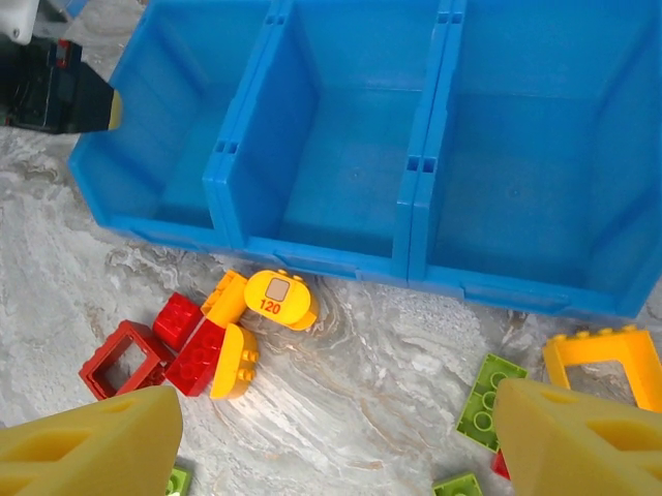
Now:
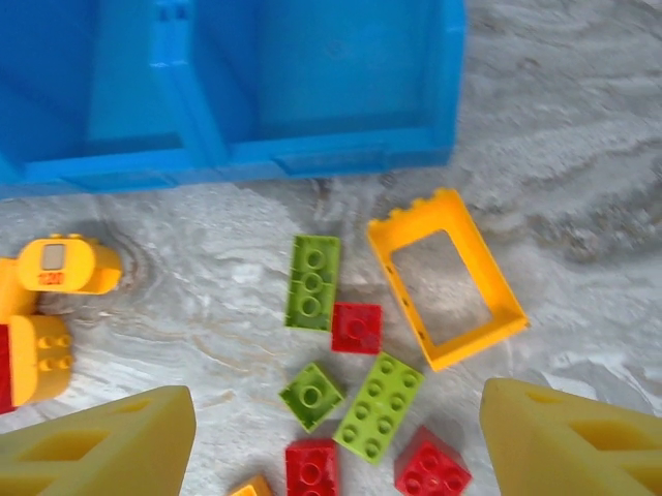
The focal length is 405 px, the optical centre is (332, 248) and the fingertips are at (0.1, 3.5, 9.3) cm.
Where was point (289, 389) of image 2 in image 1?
[443, 487]
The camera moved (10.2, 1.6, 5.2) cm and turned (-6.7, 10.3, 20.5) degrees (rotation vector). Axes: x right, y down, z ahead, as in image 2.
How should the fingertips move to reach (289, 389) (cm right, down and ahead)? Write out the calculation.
Match in image 1: (443, 487)
Lens distortion: small
With the camera's turn undone = (443, 487) rotated by (6.7, -10.3, -20.5) degrees = (426, 383)
Shift in x = 426 - 289 = 137 px
Pixels from centre = 426 - 332 = 94 px
Depth = (focal length * move right - pixels from centre * move ahead) / shift = (405 * 10.2 - 94 * 5.2) / 137 = (4131 - 488.8) / 137 = 3642.2 / 137 = 26.6 cm
Right of the camera = (x - centre x) * depth / focal length = (289 - 332) * 26.6 / 405 = -2.8 cm
Down from the camera = (y - centre y) * depth / focal length = (389 - 248) * 26.6 / 405 = 9.3 cm
From the fingertips = (right, down, depth) - fingertips = (-2.8, 9.3, 26.6) - (0.1, 3.5, 9.3) = (-2.9, 5.8, 17.3) cm
Would the fingertips close on that exact spot? no
